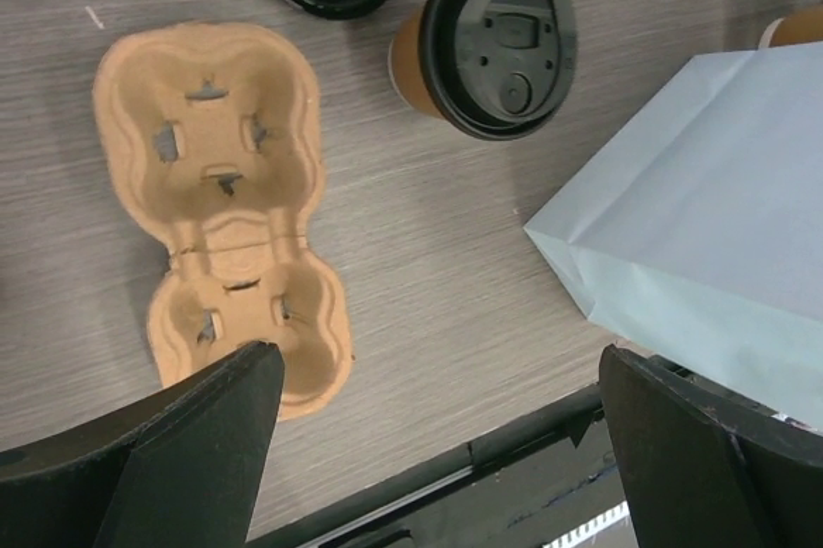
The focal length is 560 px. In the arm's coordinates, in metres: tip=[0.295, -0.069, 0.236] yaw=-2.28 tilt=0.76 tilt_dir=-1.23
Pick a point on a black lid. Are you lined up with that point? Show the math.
Black lid: at (499, 20)
Where the gripper would land if lowered vertically: (302, 247)
Gap right in the picture ≈ 0.086 m
Gap up in the picture ≈ 0.113 m
Picture right, in the arm's axes = (cos(yaw), sin(yaw)) = (cos(-2.28), sin(-2.28)) = (-0.651, -0.759)
Picture up, in the arm's axes = (-sin(yaw), cos(yaw)) = (0.759, -0.651)
Move = gap right * picture right + gap up * picture up = 0.086 * (-0.651, -0.759) + 0.113 * (0.759, -0.651) = (0.030, -0.139) m
Target = tip + move = (0.295, -0.069) + (0.030, -0.139) = (0.325, -0.208) m
Length of the move = sqrt(0.030^2 + (-0.139)^2) = 0.142 m
Lined up (within 0.02 m)? 0.142 >= 0.02, so no
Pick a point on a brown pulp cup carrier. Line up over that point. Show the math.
Brown pulp cup carrier: at (207, 106)
Where the gripper would land if lowered vertically: (302, 247)
Gap right in the picture ≈ -0.040 m
Gap up in the picture ≈ 0.076 m
Picture right, in the arm's axes = (cos(yaw), sin(yaw)) = (cos(-2.28), sin(-2.28)) = (-0.651, -0.759)
Picture up, in the arm's axes = (-sin(yaw), cos(yaw)) = (0.759, -0.651)
Move = gap right * picture right + gap up * picture up = -0.040 * (-0.651, -0.759) + 0.076 * (0.759, -0.651) = (0.084, -0.019) m
Target = tip + move = (0.295, -0.069) + (0.084, -0.019) = (0.379, -0.088) m
Length of the move = sqrt(0.084^2 + (-0.019)^2) = 0.086 m
Lined up already (within 0.02 m)? 0.086 >= 0.02, so no
